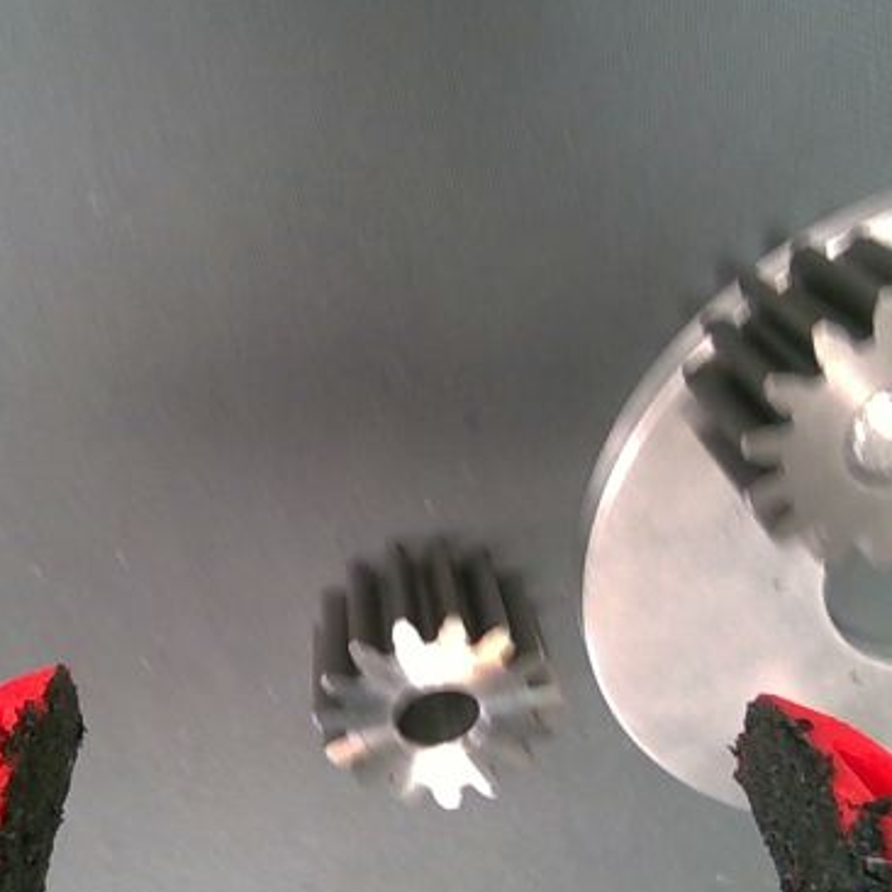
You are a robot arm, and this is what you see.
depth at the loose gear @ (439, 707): 16.7 centimetres.
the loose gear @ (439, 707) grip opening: 3.9 centimetres.
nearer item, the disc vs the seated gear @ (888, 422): The seated gear.
